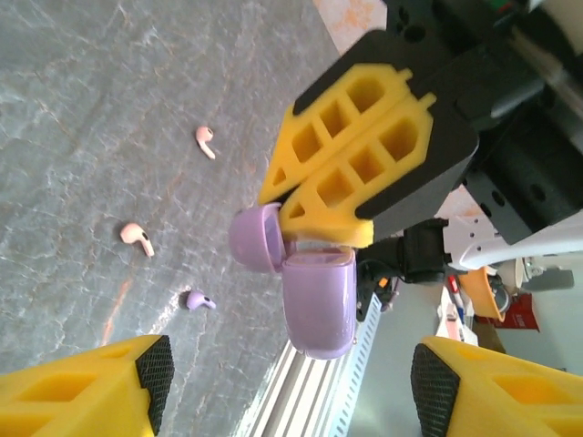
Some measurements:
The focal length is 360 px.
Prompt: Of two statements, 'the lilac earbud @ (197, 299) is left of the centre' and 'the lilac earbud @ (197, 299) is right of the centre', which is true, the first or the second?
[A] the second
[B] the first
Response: B

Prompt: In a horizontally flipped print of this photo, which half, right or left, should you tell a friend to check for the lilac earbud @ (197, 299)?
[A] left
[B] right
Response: B

